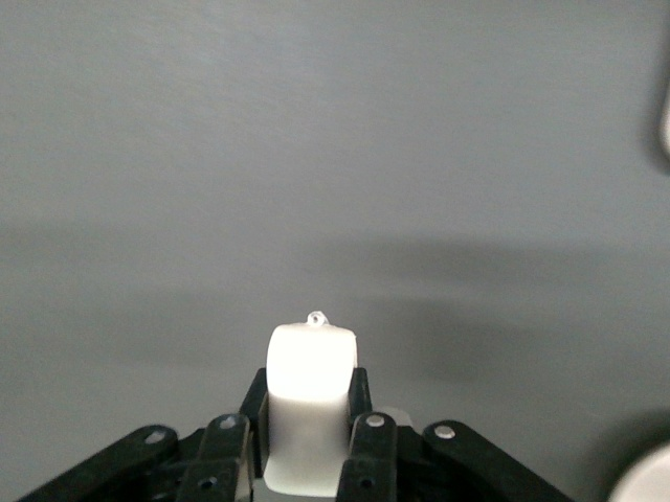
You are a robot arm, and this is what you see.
the bun at (311,402) z distance from camera: 13.5 centimetres
distance from camera to the surface at (510,185): 28.3 centimetres
the surface at (140,356)-the surface at (182,114) closer to camera: the surface at (182,114)
true distance the surface at (269,228) to the bun at (311,402): 17.9 centimetres
the surface at (182,114)–the surface at (140,356) distance: 19.0 centimetres
